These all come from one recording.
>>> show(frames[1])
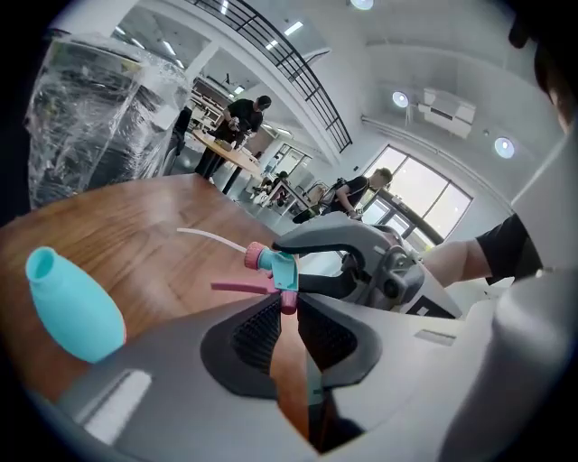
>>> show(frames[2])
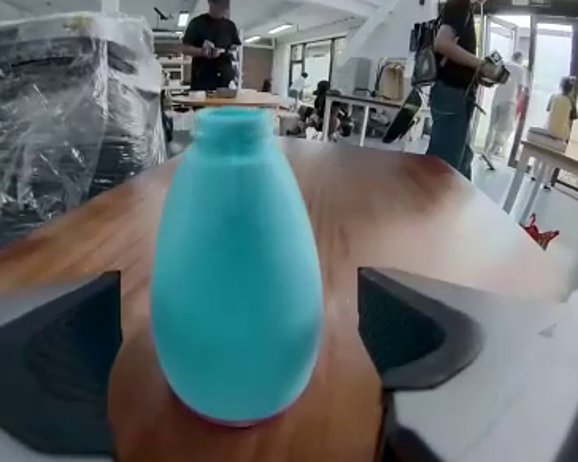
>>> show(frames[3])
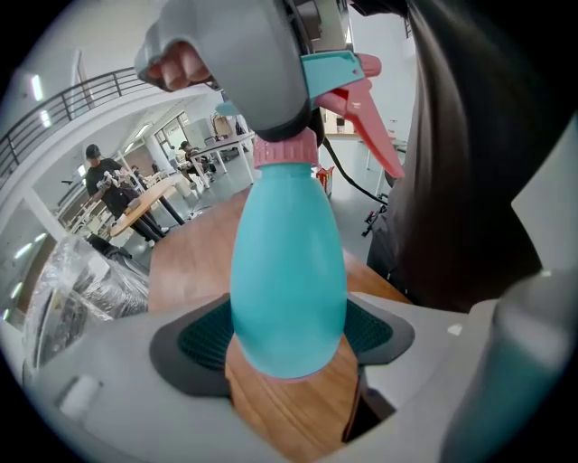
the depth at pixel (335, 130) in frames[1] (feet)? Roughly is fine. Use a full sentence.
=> From the lens, pixel (335, 130) in frames[1] is about 12 feet away.
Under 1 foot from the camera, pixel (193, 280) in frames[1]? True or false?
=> true
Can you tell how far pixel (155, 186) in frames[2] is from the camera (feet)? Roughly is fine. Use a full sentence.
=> The range from the camera to pixel (155, 186) in frames[2] is 1 foot.
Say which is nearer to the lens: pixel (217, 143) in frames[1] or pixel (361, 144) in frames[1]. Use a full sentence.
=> Of the two, pixel (217, 143) in frames[1] and pixel (361, 144) in frames[1], the one nearest the camera is pixel (217, 143) in frames[1].
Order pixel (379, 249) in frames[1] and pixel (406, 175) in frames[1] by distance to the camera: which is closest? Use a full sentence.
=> Of pixel (379, 249) in frames[1] and pixel (406, 175) in frames[1], the shallower in depth is pixel (379, 249) in frames[1].
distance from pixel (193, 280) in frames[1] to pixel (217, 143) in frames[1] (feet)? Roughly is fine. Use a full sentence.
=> The distance of pixel (193, 280) in frames[1] from pixel (217, 143) in frames[1] is about 5 feet.
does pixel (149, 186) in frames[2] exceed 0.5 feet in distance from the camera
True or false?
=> true
